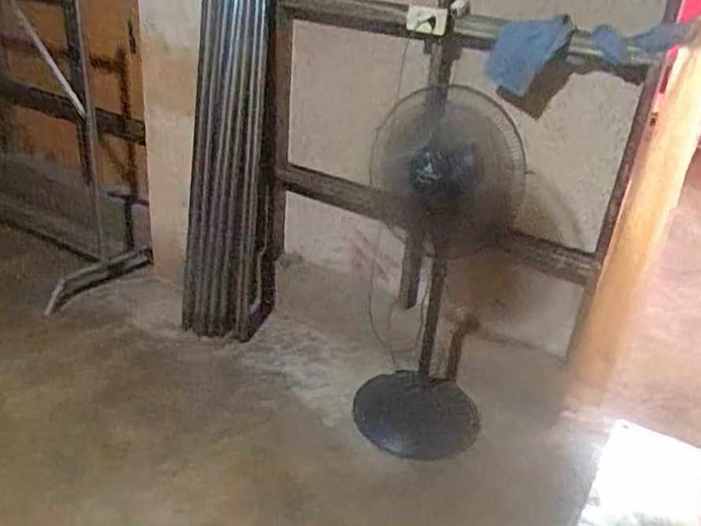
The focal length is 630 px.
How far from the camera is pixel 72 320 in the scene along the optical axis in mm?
2302

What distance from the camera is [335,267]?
231.9 cm

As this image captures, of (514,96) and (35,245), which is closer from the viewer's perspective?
(514,96)

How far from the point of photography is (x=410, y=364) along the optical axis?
2198 millimetres

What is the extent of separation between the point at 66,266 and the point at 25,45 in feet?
2.679

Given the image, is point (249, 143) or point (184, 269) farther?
point (184, 269)

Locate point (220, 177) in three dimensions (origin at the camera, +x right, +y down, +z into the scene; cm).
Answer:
(-45.3, -29.7, 221.3)

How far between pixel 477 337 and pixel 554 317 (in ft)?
0.926

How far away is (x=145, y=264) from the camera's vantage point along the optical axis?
8.320ft

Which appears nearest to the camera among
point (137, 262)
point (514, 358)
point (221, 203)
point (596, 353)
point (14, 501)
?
point (14, 501)

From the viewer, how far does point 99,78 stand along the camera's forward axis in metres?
2.335

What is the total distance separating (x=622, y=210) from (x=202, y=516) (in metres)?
1.362

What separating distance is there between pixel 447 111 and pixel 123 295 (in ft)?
4.806

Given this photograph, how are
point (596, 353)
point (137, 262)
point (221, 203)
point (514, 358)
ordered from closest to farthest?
point (596, 353) < point (514, 358) < point (221, 203) < point (137, 262)

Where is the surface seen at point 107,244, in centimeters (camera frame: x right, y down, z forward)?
(-100.5, -7.7, 264.1)

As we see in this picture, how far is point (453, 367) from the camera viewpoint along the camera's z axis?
2205mm

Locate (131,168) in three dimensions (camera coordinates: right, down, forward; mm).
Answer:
(-832, -359, 2419)

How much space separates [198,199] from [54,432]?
0.931 meters

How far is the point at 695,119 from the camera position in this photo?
142.9 centimetres

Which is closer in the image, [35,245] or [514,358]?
[514,358]

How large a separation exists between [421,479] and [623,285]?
2.622 ft

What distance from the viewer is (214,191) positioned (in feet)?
7.338

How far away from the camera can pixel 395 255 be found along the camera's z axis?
6.993 ft
